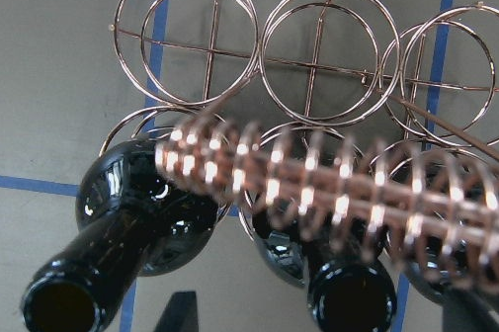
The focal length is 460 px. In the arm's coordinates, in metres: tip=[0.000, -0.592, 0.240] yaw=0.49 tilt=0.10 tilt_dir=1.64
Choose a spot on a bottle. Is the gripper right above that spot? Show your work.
Bottle: pixel (141, 224)
Going straight down, the gripper lands at: (317, 302)
Offset right in the picture: about -0.069 m
Offset up in the picture: about 0.023 m
Picture right, in the arm's axes = (cos(yaw), sin(yaw)) = (cos(0.49), sin(0.49)) = (0.882, 0.471)
Picture up, in the arm's axes = (-sin(yaw), cos(yaw)) = (-0.471, 0.882)
Move = offset right * picture right + offset up * picture up = -0.069 * (0.882, 0.471) + 0.023 * (-0.471, 0.882) = (-0.072, -0.012) m
New position = tip + move = (0.000, -0.592) + (-0.072, -0.012) = (-0.072, -0.604) m
Distance to move = sqrt((-0.072)^2 + (-0.012)^2) = 0.073 m
Lined up (within 0.02 m)? 0.073 >= 0.02, so no
